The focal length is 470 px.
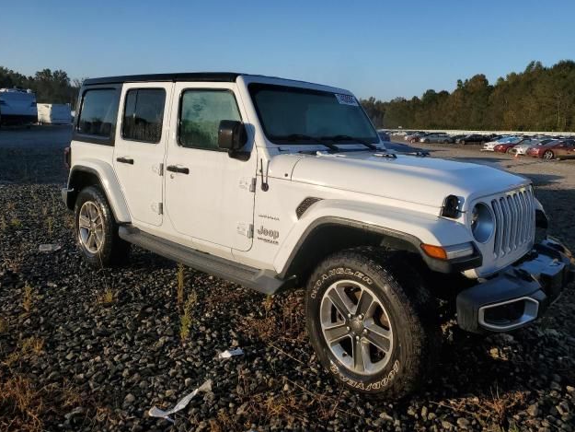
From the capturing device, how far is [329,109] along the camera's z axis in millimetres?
4249

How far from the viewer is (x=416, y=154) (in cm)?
405

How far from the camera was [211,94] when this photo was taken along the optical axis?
3.86 m

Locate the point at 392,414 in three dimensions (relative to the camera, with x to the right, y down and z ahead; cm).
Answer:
(61, 116, 277)

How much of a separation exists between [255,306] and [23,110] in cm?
3681

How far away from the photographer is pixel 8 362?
124 inches

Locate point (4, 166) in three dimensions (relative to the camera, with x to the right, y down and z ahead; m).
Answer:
(-8.75, -1.53, 14.63)

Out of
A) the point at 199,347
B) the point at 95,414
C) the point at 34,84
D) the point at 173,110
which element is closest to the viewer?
the point at 95,414

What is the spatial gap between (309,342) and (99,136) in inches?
126

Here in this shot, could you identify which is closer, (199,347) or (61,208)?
(199,347)

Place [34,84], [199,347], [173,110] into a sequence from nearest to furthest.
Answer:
[199,347], [173,110], [34,84]

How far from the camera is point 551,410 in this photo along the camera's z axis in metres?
2.84

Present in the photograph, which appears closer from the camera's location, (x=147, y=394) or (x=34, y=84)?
(x=147, y=394)

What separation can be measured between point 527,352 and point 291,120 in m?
2.52

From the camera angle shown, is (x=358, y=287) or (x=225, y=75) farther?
(x=225, y=75)

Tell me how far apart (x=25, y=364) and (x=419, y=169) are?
115 inches

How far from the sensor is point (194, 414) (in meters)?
2.73

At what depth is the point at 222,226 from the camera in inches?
146

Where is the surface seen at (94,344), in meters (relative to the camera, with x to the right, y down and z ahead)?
(-1.42, 0.95, 3.50)

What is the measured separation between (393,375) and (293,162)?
1.52 meters

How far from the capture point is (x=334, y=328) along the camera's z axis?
3011 mm

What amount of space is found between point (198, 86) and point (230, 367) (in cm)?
226

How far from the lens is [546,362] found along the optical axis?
3.40m
